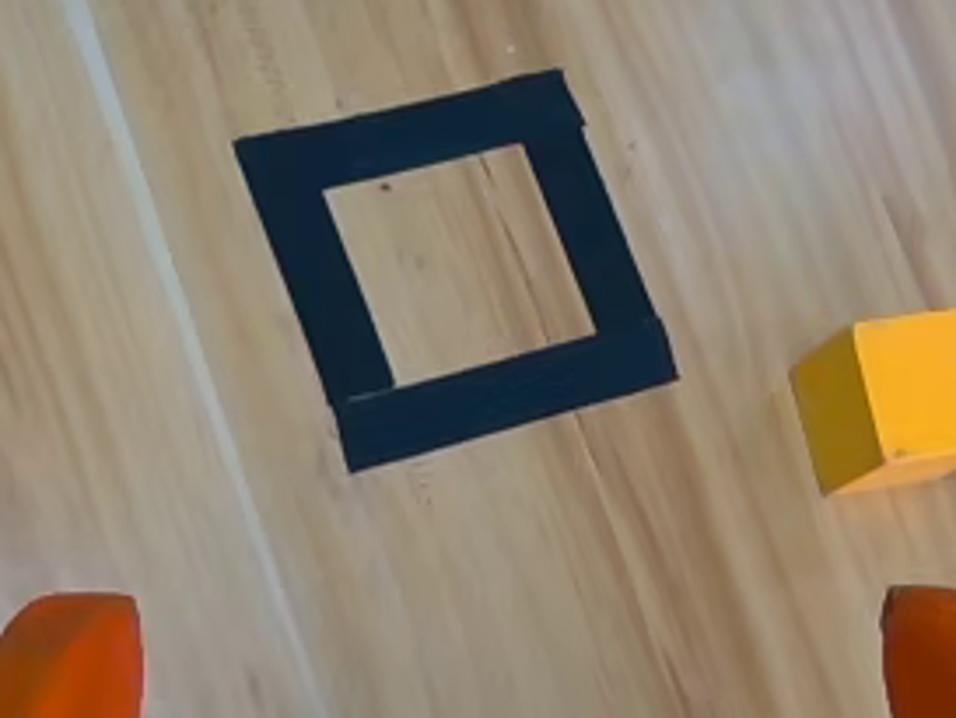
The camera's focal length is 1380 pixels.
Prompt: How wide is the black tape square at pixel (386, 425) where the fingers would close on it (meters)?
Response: 0.100 meters

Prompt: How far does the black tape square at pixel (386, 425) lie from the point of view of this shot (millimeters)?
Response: 381 millimeters

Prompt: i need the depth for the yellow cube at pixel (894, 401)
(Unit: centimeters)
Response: 37.2 centimeters

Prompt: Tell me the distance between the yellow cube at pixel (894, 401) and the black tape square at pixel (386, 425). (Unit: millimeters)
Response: 139 millimeters

